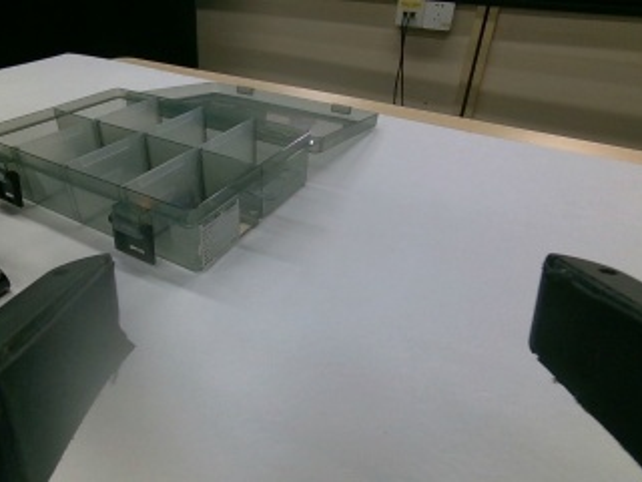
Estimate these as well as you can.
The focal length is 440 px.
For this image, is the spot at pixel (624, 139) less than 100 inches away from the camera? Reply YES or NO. YES.
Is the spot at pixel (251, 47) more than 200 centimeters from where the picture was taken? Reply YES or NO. NO.
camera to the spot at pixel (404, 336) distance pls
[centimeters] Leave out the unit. 20.6
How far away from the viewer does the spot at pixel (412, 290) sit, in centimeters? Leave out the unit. 23.3
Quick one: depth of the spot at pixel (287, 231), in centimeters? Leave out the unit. 27.1
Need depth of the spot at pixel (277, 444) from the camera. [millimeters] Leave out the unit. 158
